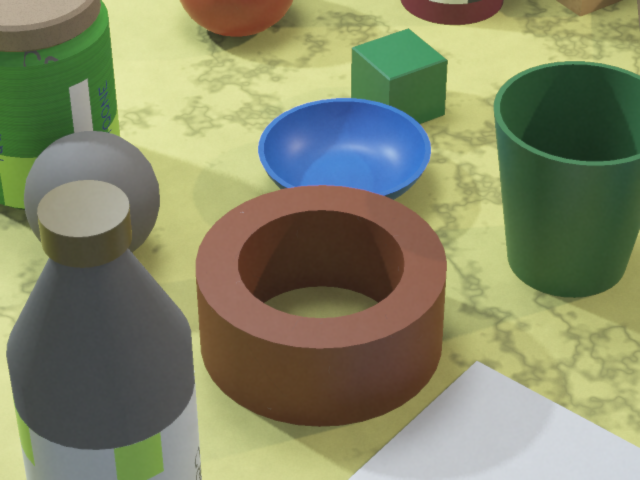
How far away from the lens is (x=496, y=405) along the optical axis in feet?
2.439

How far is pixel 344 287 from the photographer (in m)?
0.811

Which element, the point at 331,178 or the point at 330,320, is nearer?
the point at 330,320

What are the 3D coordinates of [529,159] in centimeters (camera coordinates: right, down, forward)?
(9.5, -3.7, 75.2)

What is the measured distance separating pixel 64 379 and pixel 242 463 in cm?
18.4

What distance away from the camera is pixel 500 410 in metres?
0.741

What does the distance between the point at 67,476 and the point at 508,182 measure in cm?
28.9

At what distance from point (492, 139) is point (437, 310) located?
19.3 cm

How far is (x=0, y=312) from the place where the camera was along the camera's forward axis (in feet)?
2.622

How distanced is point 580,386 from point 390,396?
3.54 inches

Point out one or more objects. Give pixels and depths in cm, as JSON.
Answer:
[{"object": "bowl", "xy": [345, 147], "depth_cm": 89.4}, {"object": "bottle", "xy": [101, 353], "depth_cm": 55.1}]

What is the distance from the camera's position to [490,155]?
89.6 cm

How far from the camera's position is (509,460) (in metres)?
0.718

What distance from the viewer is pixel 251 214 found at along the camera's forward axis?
0.780 m

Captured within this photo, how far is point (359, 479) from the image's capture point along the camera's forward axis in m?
0.709

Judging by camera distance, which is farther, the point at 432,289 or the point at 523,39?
the point at 523,39

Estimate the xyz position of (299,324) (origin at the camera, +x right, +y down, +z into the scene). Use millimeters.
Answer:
(-9, 37, 721)

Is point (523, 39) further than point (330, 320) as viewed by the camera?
Yes
